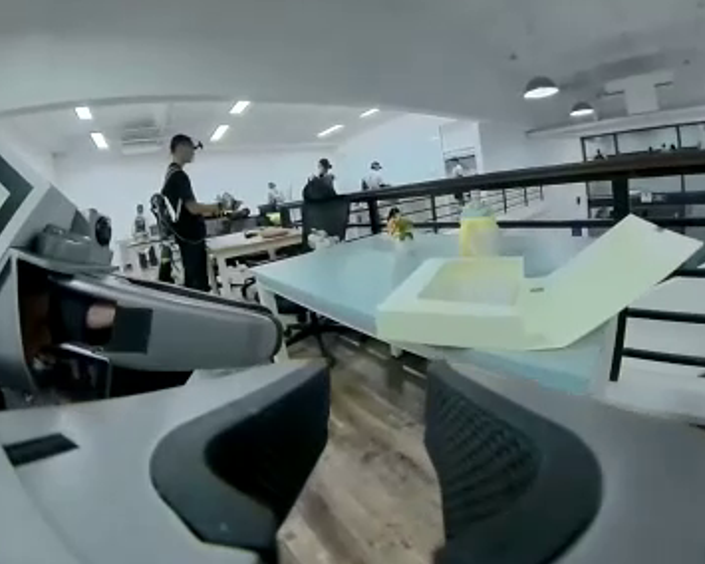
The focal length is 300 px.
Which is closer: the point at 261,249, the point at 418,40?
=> point at 261,249
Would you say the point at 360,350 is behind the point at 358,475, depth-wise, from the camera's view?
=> yes
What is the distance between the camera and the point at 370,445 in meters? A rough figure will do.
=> 1.2
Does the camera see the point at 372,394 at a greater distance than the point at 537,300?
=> yes
